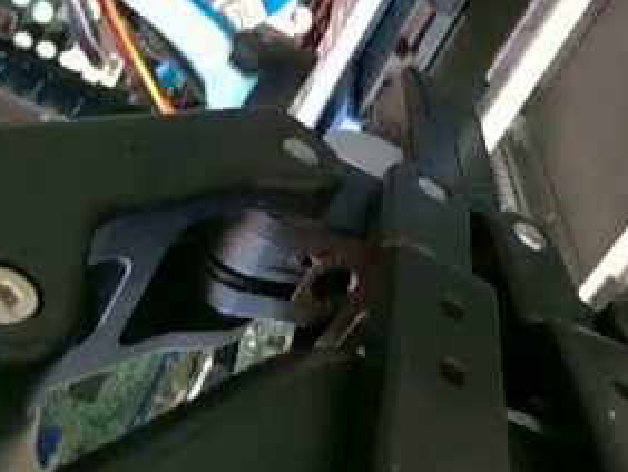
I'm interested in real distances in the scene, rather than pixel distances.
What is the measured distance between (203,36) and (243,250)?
50 mm

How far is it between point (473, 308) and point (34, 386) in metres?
0.05

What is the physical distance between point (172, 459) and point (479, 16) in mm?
146

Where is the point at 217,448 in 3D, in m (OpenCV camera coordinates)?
(-0.008, 0.017, 0.074)

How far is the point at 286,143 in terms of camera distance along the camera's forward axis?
0.12 m

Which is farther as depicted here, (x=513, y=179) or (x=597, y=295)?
(x=513, y=179)

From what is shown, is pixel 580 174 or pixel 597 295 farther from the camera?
pixel 580 174

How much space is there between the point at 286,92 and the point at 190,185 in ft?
0.17

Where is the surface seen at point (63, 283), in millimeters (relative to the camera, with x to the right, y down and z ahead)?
(-21, 4, 77)

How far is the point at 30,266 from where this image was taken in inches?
3.02

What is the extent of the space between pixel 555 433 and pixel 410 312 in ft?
0.07

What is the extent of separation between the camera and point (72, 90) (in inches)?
13.46

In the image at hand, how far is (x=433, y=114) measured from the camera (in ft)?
0.48

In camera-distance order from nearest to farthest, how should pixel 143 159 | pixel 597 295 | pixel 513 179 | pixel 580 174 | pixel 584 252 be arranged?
pixel 143 159
pixel 597 295
pixel 584 252
pixel 580 174
pixel 513 179

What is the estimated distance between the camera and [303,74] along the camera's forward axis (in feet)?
0.49

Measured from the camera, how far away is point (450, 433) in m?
0.08

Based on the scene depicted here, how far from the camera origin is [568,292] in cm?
11.6

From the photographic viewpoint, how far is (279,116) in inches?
4.71

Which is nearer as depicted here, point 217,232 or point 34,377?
point 34,377

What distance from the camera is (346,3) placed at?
0.752 ft

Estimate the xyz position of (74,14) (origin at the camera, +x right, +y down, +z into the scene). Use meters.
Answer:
(-0.076, -0.071, 0.283)

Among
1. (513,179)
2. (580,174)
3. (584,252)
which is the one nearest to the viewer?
(584,252)

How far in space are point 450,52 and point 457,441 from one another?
13.6 centimetres
